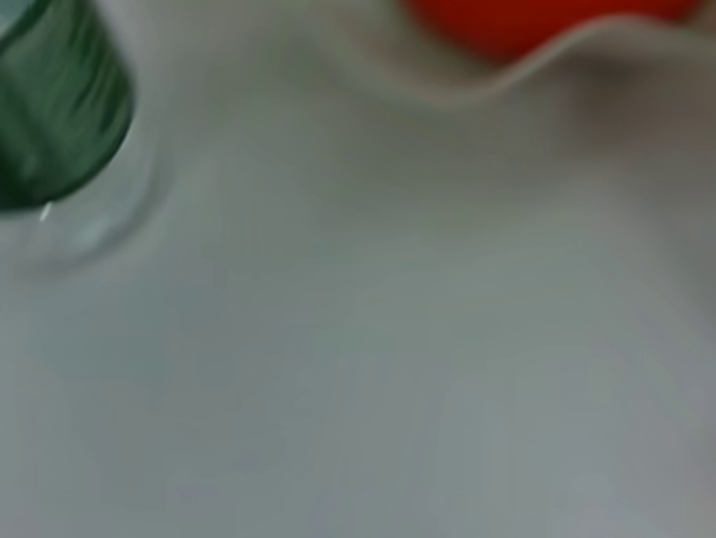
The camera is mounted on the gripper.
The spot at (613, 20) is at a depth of 28 centimeters.
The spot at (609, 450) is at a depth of 28 centimeters.
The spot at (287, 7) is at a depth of 35 centimeters.
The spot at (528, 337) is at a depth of 30 centimeters.
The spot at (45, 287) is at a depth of 32 centimeters.
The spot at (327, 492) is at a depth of 28 centimeters.
